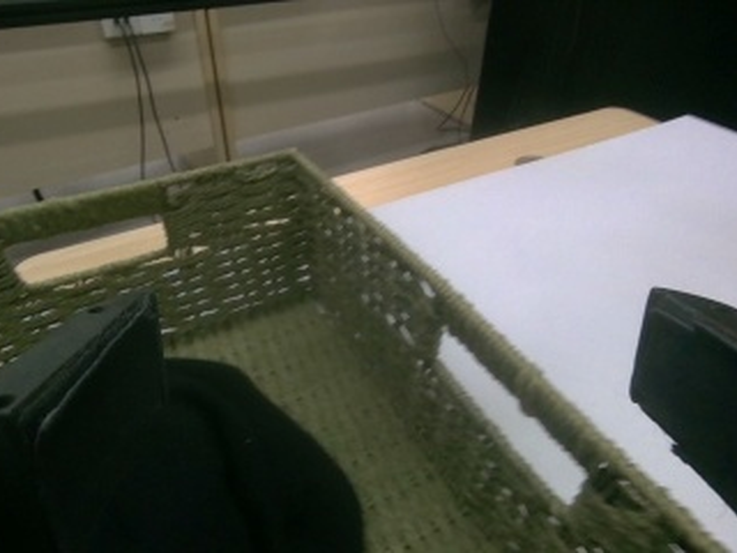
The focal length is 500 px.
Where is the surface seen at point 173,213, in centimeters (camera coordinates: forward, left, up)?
(28.3, 11.2, 3.7)

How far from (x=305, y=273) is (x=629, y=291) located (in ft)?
0.828

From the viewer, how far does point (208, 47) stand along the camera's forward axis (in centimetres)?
132.7

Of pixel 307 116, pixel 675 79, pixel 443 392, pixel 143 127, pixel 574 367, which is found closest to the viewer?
pixel 443 392

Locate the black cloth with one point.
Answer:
(249, 459)

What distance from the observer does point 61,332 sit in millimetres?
75

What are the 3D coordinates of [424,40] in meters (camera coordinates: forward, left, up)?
(1.711, -0.191, 0.806)

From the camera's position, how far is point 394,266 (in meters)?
0.231

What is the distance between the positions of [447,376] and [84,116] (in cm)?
136.5

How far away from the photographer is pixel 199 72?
135.0cm

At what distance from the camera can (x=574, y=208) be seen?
1.607 feet

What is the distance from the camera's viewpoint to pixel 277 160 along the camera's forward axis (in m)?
0.295

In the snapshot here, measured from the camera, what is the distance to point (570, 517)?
177 millimetres

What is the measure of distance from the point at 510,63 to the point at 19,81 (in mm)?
1278

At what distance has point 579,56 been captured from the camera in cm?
128.5

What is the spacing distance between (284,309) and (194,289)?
0.065 meters

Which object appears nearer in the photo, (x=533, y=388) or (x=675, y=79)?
(x=533, y=388)

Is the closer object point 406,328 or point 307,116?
point 406,328
